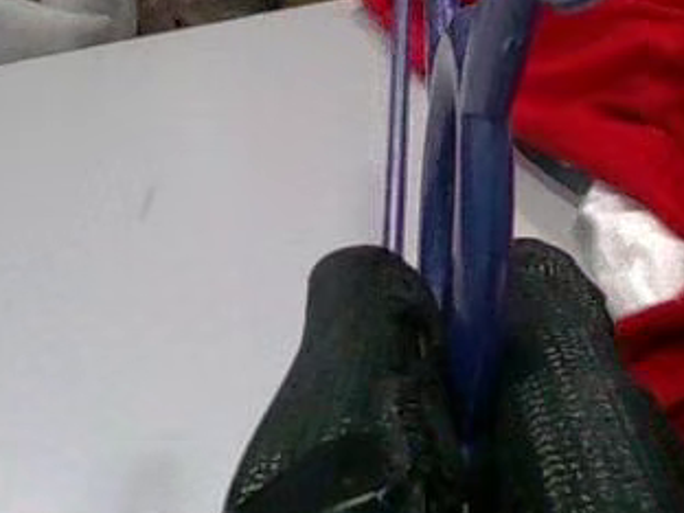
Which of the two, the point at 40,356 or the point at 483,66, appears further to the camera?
the point at 40,356

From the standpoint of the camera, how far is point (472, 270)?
7.4 centimetres

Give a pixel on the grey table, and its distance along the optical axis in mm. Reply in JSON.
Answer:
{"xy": [108, 261], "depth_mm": 389}

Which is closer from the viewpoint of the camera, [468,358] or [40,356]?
[468,358]

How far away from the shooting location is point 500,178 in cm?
7.1

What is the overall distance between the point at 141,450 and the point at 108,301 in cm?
9.3

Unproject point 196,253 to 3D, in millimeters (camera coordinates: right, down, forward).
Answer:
(-62, -1, 381)

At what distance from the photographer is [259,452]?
67 millimetres

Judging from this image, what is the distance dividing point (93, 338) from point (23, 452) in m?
0.058

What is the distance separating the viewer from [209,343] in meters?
0.326

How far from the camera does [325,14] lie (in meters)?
0.641

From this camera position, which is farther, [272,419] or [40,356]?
[40,356]

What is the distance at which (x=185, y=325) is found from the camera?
13.30 inches

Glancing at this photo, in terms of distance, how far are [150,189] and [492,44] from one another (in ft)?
1.294

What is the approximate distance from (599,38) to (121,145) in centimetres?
26.3

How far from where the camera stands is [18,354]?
340 millimetres

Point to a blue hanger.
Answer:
(485, 110)

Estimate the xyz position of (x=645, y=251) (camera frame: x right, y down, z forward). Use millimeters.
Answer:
(100, -2, 292)

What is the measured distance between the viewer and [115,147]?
19.55 inches
